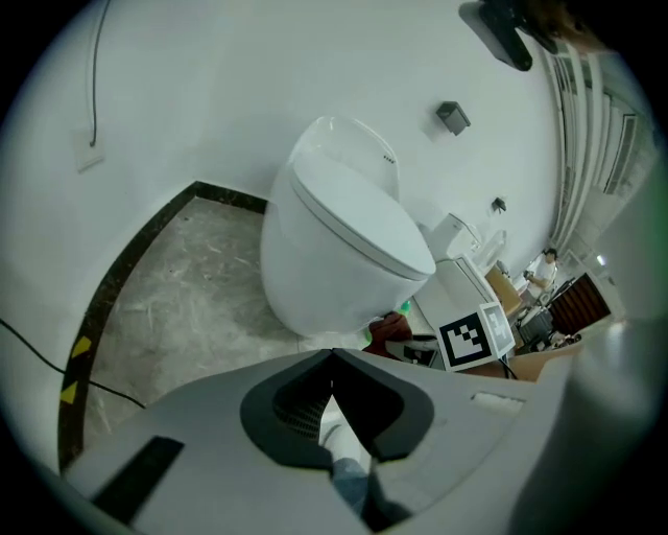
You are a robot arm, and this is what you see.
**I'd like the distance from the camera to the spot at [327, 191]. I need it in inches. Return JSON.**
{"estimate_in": 8.8}

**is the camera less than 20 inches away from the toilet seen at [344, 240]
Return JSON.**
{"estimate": true}

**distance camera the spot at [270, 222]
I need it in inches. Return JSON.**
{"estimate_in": 12.3}

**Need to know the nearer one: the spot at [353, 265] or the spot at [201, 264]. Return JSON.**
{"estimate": "spot at [353, 265]"}

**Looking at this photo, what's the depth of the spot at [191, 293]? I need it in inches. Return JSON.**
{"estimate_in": 15.7}

